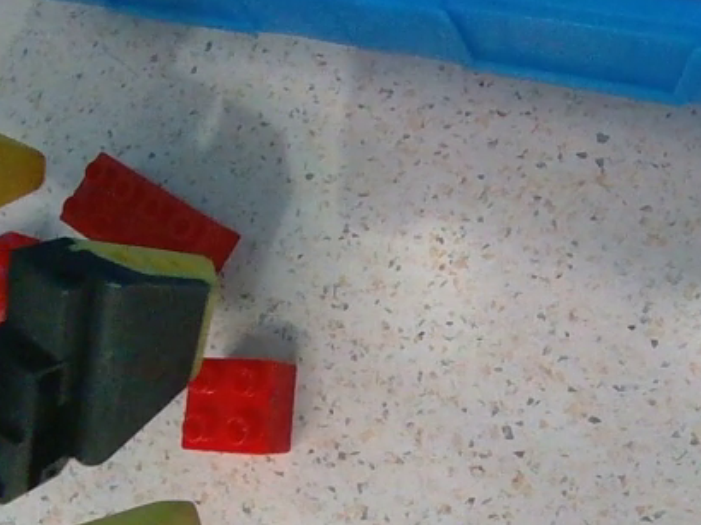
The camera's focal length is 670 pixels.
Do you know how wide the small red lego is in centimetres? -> 3.6 centimeters
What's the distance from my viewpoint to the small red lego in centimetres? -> 22.5 centimeters
